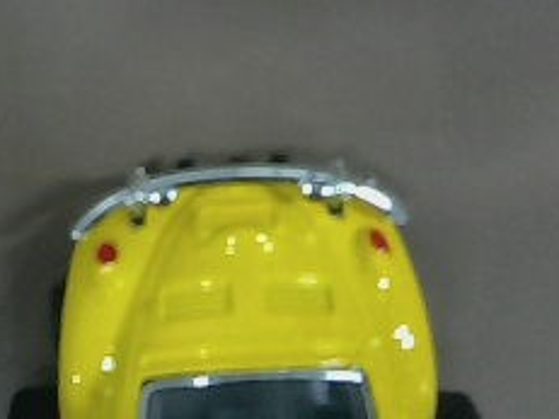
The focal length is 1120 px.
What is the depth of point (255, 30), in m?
0.147
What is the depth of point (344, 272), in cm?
13.8
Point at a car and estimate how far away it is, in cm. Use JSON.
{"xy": [243, 412], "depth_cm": 12.9}
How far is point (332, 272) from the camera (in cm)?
13.8
